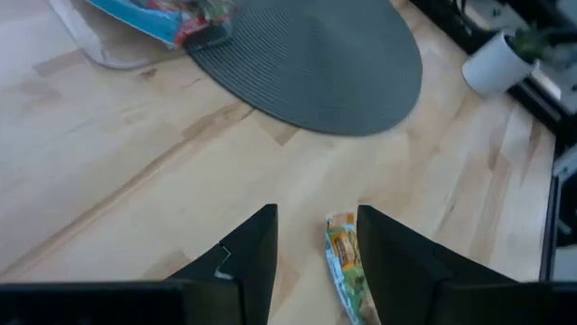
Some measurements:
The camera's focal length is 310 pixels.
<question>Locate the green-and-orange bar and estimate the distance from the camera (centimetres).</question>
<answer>347,269, 24.6 cm</answer>
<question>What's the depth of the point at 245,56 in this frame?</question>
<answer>32.4 cm.</answer>
